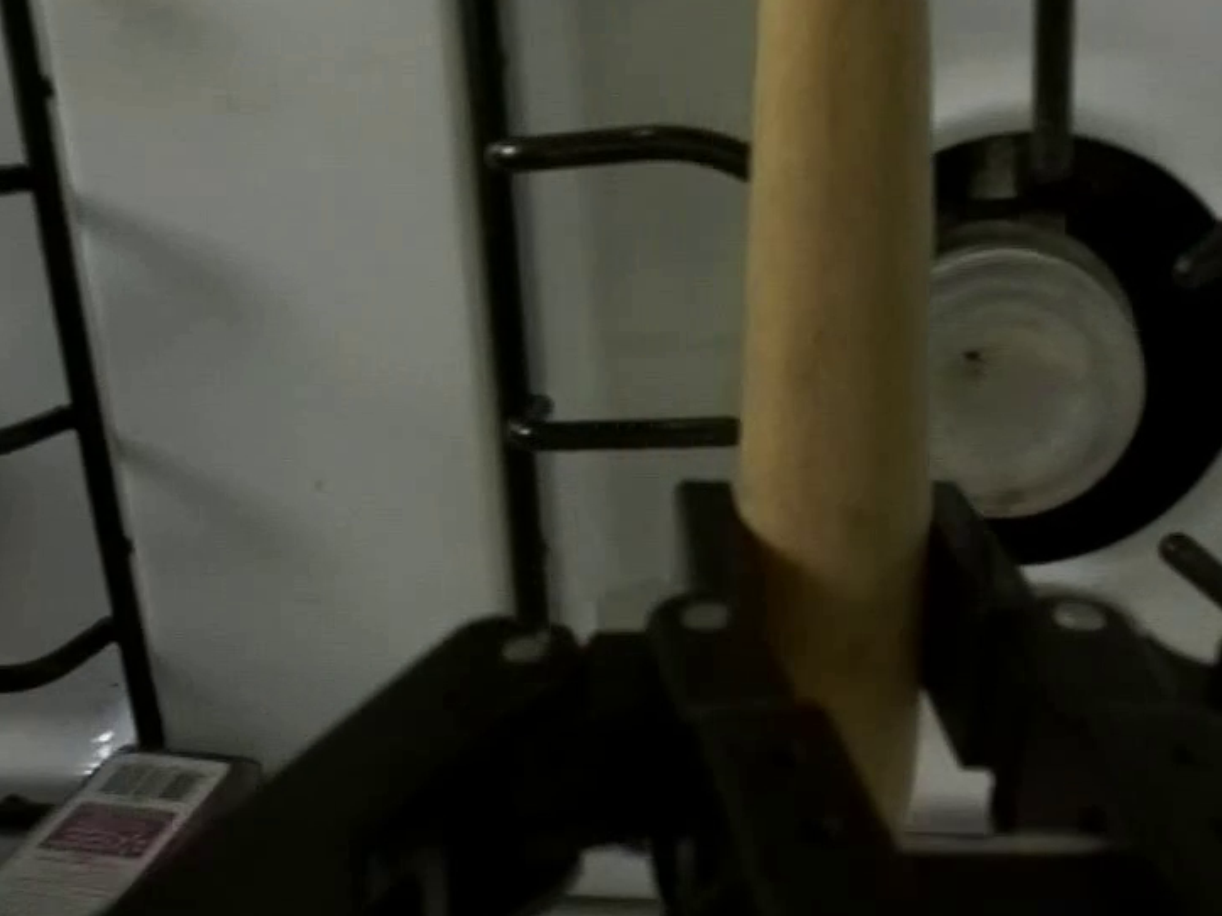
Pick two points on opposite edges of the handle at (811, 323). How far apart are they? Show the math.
Actual size ≈ 2.2 cm
Edges: (743, 323), (926, 324)
Size in pixels = √((926 − 743)² + (324 − 323)²) = 183 px
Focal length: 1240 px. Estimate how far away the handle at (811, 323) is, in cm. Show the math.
Distance from the camera = focal length × actual size ÷ size in pixels = 1240 × 2.2 ÷ 183 = 14.9 cm
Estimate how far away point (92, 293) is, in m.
0.296
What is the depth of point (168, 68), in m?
0.278
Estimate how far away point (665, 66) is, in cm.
28.3
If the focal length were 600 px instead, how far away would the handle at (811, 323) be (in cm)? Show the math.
Distance from the camera = focal length × actual size ÷ size in pixels = 600 × 2.2 ÷ 183 = 7.2 cm
